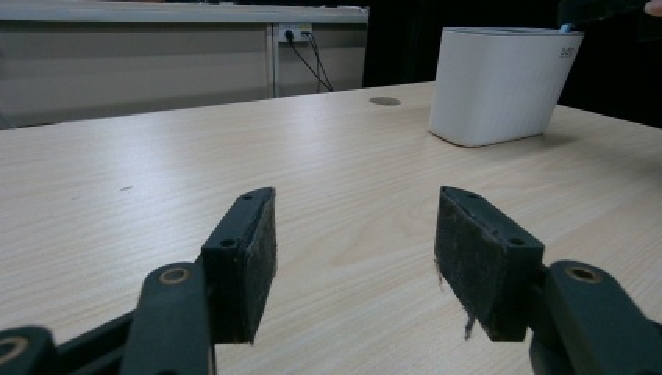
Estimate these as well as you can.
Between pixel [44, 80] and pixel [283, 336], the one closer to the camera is pixel [283, 336].
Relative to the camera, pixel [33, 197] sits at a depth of 23.8 cm.
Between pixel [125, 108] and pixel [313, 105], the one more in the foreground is pixel [313, 105].
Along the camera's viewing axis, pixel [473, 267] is 8.2 cm out.
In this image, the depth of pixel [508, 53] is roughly 30.6 cm.
